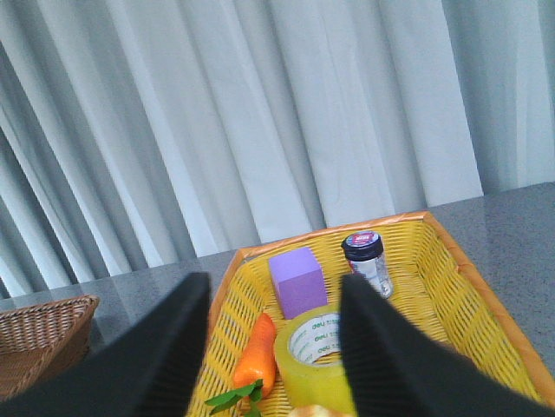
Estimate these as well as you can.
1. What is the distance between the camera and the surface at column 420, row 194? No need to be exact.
Approximately 77cm
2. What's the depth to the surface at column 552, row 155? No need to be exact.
Approximately 71cm
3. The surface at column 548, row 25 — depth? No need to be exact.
Approximately 64cm
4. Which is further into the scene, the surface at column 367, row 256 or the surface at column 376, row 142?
The surface at column 376, row 142
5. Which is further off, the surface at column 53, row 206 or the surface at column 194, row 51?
The surface at column 53, row 206
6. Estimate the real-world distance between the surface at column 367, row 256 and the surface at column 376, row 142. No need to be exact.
Approximately 28cm
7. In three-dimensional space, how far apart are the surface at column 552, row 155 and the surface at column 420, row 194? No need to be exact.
Approximately 22cm
